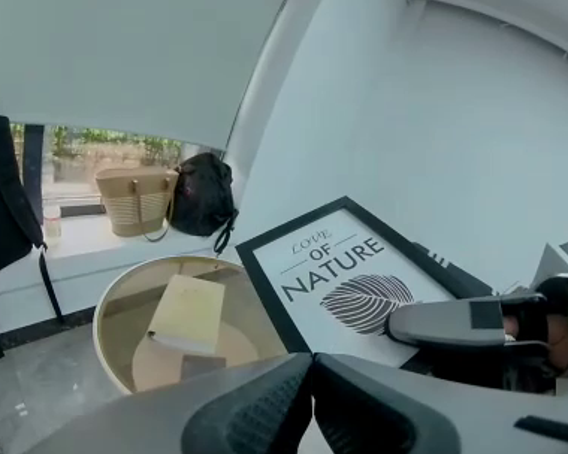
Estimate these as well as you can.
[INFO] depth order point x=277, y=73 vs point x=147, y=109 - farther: point x=277, y=73
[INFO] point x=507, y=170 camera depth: 126 cm
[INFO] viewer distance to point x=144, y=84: 81 cm
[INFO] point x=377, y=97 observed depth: 178 cm
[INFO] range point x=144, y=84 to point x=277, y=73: 65 cm
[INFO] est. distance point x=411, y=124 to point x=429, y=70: 53 cm
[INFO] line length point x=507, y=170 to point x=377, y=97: 126 cm
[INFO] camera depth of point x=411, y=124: 165 cm
